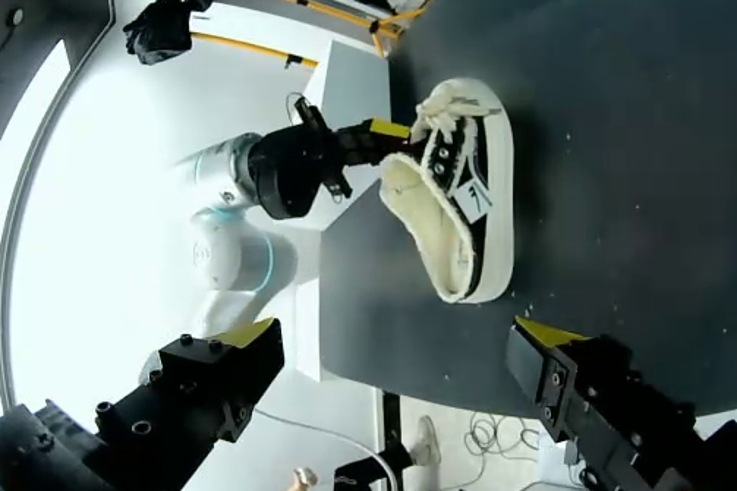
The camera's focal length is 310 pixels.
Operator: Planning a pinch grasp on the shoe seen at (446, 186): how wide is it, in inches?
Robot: 5.3
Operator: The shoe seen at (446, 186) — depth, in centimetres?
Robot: 27.0
